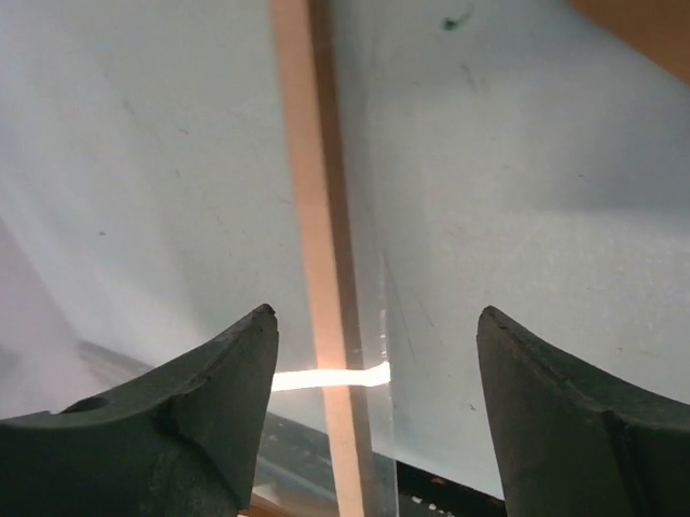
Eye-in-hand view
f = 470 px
[INFO] the wooden strip at (319, 135) approach-axis distance ahead of gripper: 60 millimeters
[INFO] required lateral move for the wooden strip at (319, 135): left
